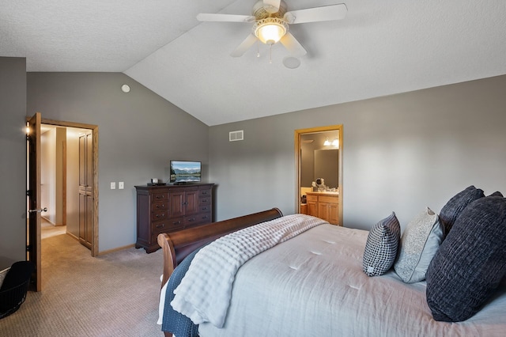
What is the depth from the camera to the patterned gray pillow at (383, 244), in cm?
134.8
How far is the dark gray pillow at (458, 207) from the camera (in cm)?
145.9
